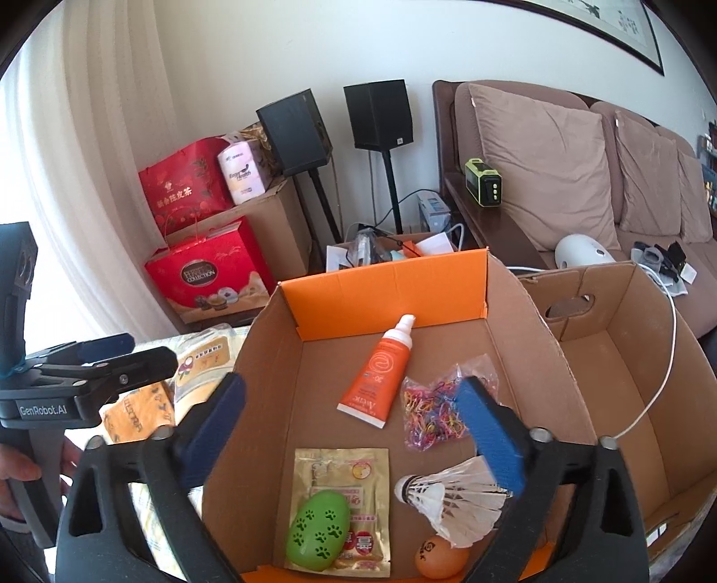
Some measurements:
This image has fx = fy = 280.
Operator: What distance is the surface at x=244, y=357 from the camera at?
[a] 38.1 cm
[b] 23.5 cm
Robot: b
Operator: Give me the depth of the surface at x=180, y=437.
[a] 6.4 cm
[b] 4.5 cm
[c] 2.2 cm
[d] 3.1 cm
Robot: a
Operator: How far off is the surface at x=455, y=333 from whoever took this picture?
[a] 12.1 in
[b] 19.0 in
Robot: a
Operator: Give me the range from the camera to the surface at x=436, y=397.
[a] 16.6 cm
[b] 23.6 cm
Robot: b
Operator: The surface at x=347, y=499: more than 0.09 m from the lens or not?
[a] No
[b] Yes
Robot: b
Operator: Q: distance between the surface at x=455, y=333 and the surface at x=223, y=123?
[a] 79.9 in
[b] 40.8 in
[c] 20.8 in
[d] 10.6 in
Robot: b
